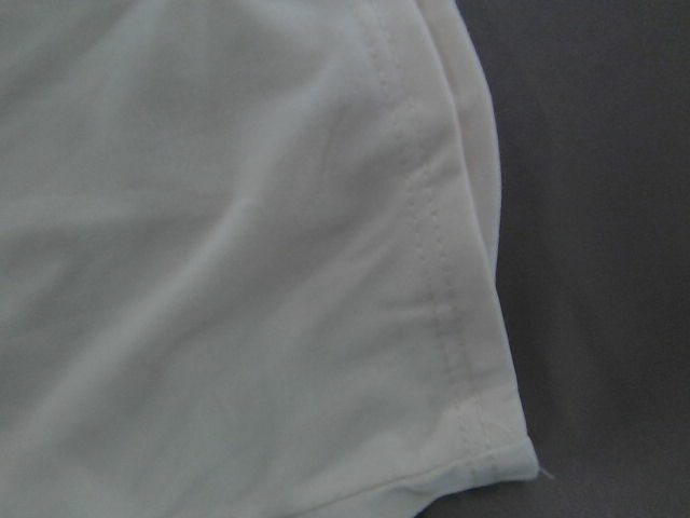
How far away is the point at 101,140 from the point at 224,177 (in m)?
0.038

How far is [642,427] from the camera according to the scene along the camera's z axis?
155mm

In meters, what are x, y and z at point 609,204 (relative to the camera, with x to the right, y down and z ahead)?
(0.081, -0.016, 0.153)

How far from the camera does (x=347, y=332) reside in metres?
0.147

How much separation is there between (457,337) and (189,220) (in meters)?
0.085

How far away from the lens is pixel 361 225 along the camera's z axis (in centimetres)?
14.6

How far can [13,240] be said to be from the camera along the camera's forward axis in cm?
14.5

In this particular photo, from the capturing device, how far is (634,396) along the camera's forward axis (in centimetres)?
15.4

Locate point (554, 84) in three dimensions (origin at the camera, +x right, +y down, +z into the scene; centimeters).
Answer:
(6.4, -5.3, 15.3)

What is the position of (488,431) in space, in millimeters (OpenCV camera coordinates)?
(42, 51, 146)

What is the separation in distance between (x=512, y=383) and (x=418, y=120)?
82mm

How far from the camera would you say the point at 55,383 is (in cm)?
14.5

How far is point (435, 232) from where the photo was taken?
0.144 metres

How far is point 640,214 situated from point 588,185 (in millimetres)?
18

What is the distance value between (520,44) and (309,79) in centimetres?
6.6

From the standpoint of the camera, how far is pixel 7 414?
5.70 inches

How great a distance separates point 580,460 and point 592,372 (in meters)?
0.027

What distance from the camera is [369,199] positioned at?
0.476 ft
